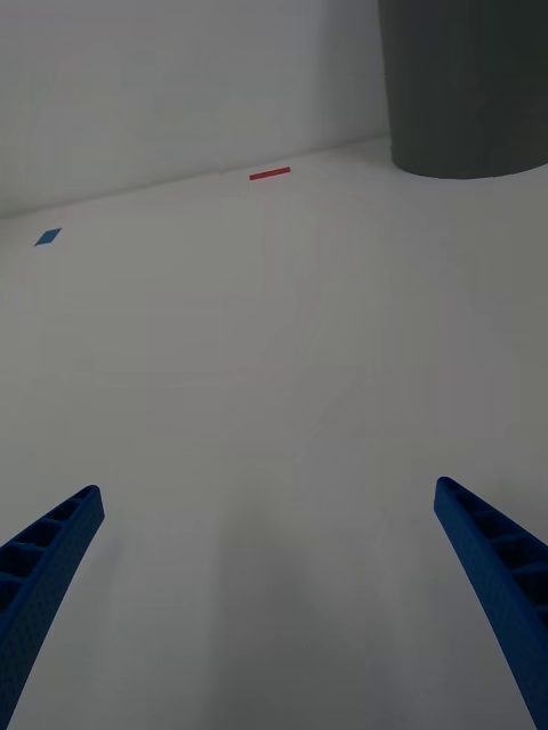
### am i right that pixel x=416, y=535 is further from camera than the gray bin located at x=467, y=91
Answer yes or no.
No.

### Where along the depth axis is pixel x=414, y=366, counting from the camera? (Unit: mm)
About 224 mm.

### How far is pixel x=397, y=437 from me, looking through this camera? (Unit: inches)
About 7.6 in.

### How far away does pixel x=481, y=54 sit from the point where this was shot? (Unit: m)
About 0.326 m.

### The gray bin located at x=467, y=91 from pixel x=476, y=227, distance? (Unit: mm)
About 116 mm.

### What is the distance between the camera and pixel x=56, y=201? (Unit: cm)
About 54.3 cm.

